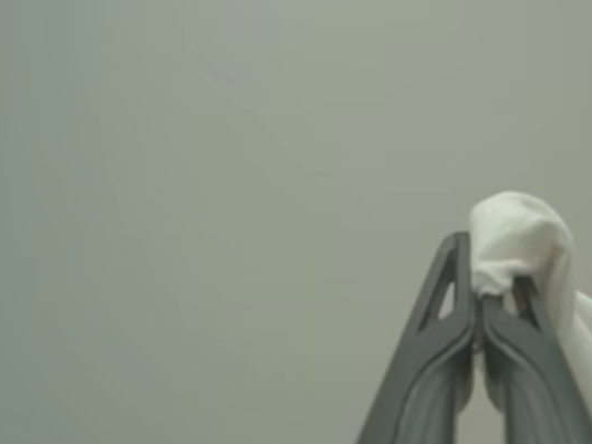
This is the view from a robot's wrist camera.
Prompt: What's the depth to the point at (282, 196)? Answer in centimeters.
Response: 39.0 centimeters.

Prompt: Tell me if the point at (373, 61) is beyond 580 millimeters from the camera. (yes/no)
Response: No.

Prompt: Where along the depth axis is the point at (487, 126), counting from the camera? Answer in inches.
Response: 15.2 inches.

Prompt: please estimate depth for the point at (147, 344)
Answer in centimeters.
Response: 38.1 centimeters.

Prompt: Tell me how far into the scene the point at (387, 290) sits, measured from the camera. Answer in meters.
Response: 0.350 meters.

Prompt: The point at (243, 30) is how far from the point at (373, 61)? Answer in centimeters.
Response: 12.0 centimeters.

